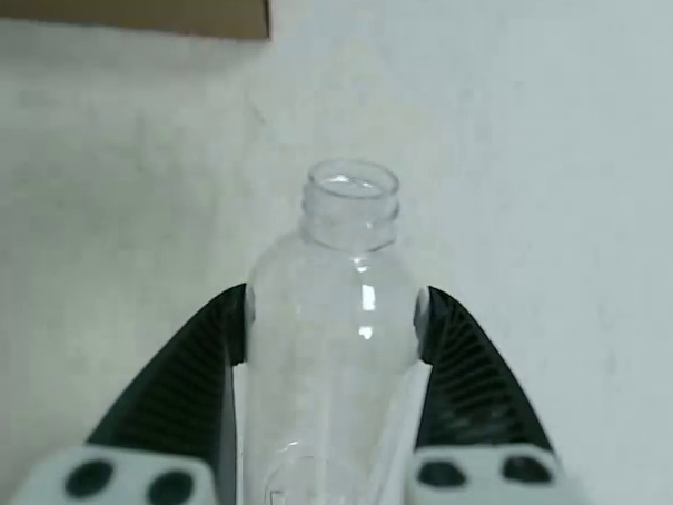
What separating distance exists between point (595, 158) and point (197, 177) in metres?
0.212

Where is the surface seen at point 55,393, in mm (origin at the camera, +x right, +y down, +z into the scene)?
(-134, 67, 241)

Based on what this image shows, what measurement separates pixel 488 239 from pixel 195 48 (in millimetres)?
183

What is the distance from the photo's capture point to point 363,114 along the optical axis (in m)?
0.264

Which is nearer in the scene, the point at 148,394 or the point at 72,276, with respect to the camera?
the point at 148,394

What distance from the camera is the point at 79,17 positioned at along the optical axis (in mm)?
247

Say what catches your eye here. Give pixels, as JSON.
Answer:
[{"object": "clear bottle", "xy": [329, 373]}]

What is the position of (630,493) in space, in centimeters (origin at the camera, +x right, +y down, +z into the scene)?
(15.2, 12.5, 25.9)

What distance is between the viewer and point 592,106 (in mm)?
272

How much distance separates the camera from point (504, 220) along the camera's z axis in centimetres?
26.6

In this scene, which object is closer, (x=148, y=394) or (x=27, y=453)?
(x=148, y=394)

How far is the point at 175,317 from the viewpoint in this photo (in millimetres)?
249

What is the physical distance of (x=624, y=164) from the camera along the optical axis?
10.70 inches

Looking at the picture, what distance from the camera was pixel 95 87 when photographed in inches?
10.09

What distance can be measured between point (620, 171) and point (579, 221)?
36mm

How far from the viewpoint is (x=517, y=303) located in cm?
26.4

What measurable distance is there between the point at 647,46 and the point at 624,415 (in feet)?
0.664
